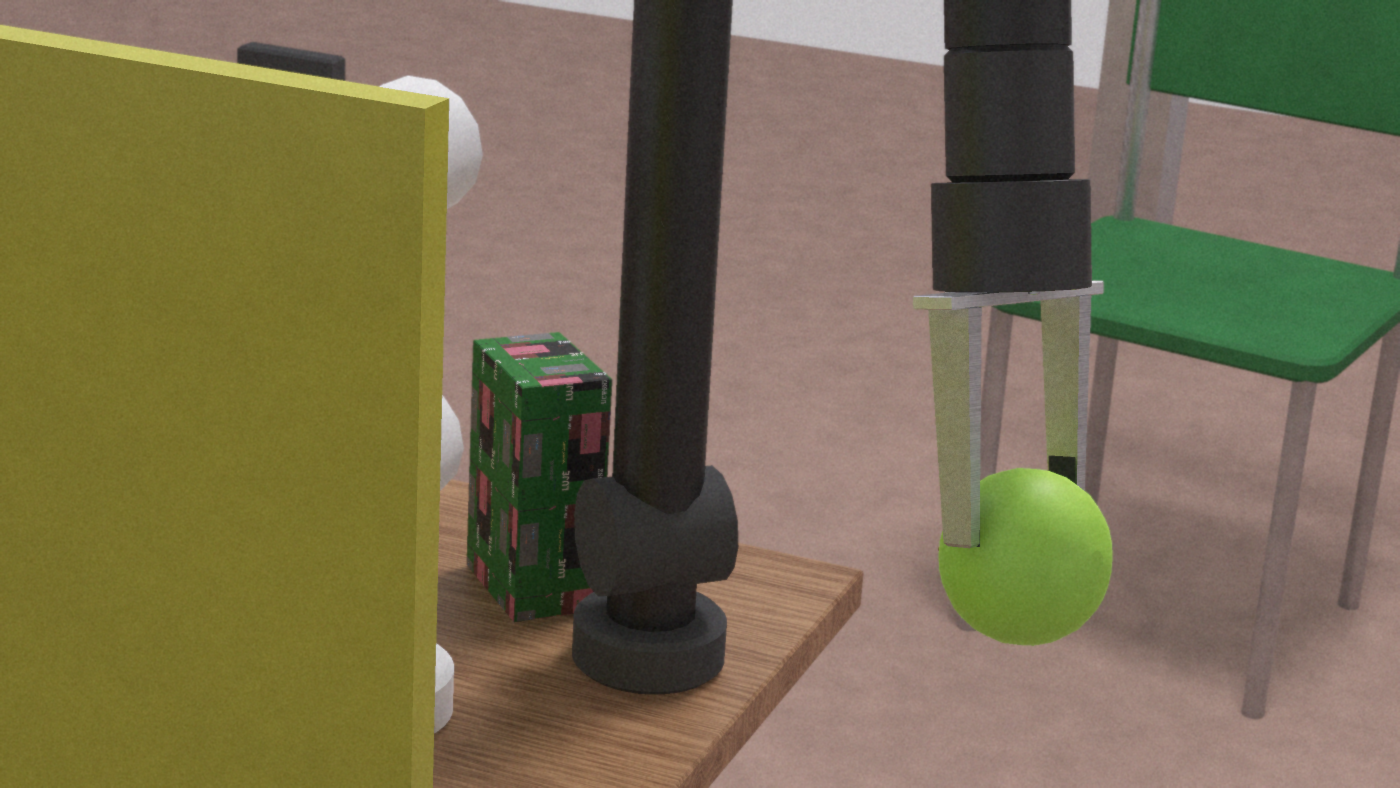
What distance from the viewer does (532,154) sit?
512.1 centimetres

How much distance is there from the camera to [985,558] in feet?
3.55

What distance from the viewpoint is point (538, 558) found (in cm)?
158.1

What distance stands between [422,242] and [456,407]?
2.80 m

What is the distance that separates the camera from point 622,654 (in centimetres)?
149.8

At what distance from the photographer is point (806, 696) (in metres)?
2.92

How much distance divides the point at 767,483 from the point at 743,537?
0.20 metres

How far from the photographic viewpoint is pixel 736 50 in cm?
615.3

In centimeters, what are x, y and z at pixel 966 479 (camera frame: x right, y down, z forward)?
(11.7, 3.8, 107.4)

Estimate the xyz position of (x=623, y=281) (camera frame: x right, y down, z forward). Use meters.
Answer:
(-0.045, -0.067, 1.456)

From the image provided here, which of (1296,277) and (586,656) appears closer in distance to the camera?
(586,656)

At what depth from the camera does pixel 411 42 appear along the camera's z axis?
601.9cm

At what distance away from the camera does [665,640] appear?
4.928 ft

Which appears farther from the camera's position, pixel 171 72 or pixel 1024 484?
pixel 1024 484

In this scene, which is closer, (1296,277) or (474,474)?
(474,474)

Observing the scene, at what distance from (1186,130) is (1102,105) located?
117.5cm

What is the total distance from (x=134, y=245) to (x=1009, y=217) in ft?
1.23
